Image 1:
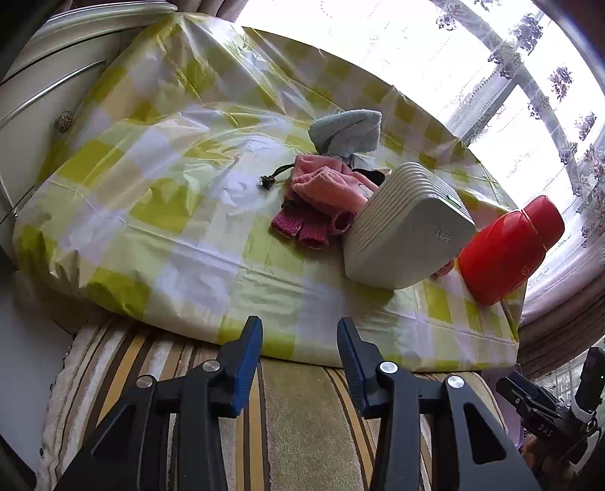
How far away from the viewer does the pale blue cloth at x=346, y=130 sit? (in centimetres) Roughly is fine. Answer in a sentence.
I'd say 28 cm.
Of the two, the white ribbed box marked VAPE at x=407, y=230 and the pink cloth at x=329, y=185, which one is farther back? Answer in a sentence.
The more distant is the pink cloth.
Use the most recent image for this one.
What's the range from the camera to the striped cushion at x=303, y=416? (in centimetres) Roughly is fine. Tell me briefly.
12 cm.
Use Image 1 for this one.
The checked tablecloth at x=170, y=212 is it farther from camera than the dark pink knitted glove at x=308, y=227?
no
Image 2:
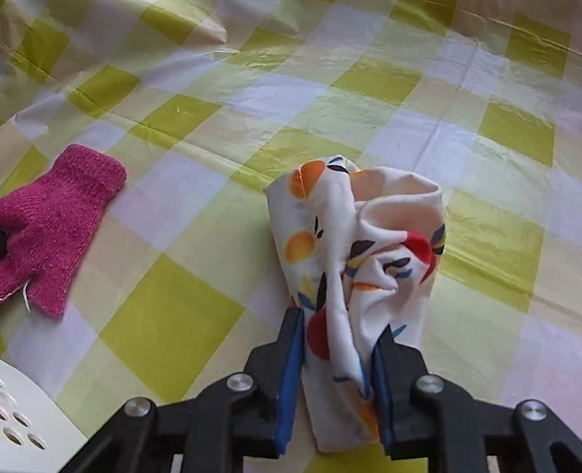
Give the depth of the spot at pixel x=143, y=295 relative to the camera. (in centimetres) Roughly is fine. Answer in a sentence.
It's about 16 cm away.
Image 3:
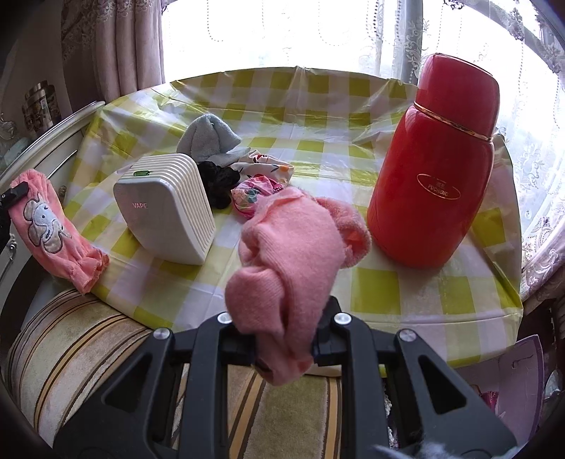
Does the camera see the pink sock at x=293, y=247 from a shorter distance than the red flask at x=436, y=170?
yes
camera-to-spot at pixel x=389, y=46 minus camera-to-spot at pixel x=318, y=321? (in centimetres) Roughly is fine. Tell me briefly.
By about 33 cm.
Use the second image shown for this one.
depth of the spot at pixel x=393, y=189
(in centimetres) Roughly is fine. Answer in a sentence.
The depth is 12 cm.
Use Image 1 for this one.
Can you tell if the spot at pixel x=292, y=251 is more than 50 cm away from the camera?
no
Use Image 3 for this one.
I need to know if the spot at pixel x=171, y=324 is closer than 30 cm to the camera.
yes
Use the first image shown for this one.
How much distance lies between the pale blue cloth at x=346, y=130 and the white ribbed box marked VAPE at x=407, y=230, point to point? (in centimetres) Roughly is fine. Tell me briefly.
Looks like 19 cm.
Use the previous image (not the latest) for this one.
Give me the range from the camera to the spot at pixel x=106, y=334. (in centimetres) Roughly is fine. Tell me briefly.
Close to 15 cm.
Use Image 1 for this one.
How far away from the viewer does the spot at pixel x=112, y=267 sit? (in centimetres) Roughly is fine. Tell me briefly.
About 14 cm from the camera.
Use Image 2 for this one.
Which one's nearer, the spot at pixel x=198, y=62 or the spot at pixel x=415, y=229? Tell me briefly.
Closer: the spot at pixel x=415, y=229
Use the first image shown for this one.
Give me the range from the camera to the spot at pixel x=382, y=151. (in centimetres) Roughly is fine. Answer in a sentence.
Its depth is about 50 cm.
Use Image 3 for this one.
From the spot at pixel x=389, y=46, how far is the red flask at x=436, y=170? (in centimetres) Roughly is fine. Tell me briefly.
About 53 cm apart.
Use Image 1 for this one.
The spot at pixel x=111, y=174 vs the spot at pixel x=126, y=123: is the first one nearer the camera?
yes
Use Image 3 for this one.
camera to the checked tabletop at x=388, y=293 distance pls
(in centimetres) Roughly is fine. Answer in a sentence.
The checked tabletop at x=388, y=293 sits about 20 cm away.
